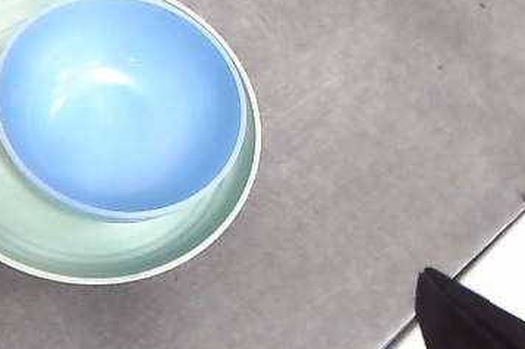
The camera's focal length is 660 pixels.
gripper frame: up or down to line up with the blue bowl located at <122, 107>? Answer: down
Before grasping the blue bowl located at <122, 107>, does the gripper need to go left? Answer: yep
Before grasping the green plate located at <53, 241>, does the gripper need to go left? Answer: yep
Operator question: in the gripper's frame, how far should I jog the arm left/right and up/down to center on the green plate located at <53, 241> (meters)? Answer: left by 0.065 m, down by 0.104 m
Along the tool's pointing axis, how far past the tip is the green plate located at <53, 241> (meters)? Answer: 0.200 m
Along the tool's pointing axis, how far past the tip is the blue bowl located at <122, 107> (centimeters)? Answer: 28.1 cm
